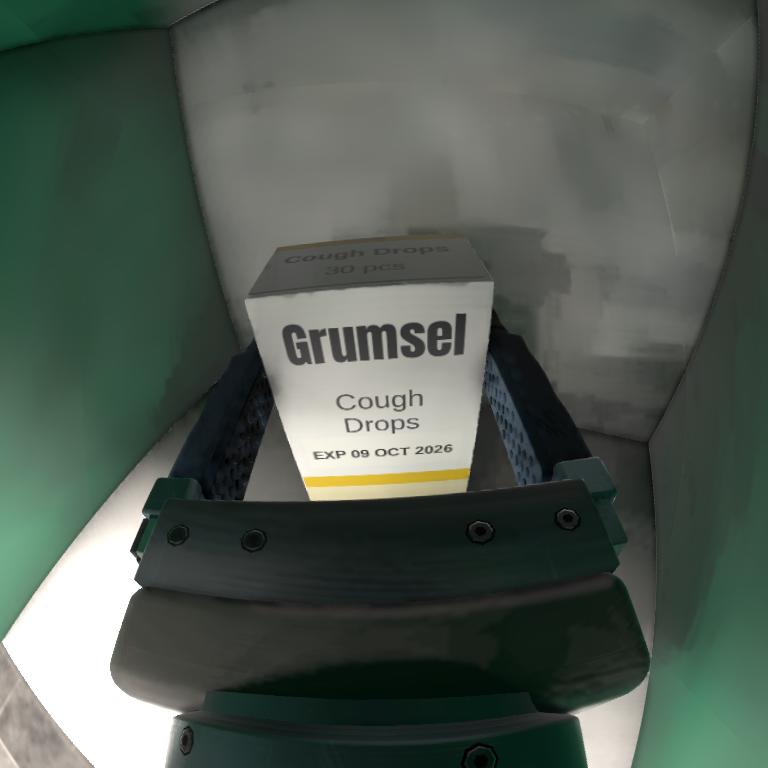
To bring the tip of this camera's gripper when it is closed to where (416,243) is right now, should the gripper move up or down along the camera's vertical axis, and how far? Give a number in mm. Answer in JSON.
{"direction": "up", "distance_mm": 22}

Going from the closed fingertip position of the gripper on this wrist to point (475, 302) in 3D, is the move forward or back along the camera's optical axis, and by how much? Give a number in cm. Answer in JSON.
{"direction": "back", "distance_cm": 5.7}

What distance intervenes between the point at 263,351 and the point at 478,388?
7.3 cm

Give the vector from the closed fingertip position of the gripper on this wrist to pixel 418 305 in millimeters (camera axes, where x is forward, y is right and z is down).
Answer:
(-56, 13, 6)

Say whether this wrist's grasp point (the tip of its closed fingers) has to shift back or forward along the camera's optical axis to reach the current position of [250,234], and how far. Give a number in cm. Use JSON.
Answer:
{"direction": "forward", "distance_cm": 6.6}

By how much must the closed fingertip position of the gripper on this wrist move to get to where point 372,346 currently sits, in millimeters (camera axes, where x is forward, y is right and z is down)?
(-47, 0, 17)

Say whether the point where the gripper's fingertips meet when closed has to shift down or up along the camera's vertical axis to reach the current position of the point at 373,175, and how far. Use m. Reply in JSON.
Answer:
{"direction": "up", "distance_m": 0.080}

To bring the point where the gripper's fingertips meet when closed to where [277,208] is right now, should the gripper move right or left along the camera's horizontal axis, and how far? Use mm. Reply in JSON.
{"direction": "left", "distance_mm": 62}

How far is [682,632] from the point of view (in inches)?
3.91

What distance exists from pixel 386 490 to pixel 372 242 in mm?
106

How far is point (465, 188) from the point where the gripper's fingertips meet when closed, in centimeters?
7.9

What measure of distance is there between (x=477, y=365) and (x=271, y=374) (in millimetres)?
68

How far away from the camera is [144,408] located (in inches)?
8.85

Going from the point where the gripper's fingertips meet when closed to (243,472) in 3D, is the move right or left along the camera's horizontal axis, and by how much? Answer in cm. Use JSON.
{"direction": "left", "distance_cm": 3.6}

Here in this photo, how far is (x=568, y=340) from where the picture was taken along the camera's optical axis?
19.5cm

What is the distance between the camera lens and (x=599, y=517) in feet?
0.181

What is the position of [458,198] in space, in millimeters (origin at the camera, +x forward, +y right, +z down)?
(171, 37, -91)

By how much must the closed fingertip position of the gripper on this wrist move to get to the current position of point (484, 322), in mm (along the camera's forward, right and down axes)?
(-52, 34, 10)

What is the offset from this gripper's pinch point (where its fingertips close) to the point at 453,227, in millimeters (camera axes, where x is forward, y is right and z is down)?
(16, 39, -51)

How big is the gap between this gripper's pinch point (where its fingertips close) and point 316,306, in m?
0.059
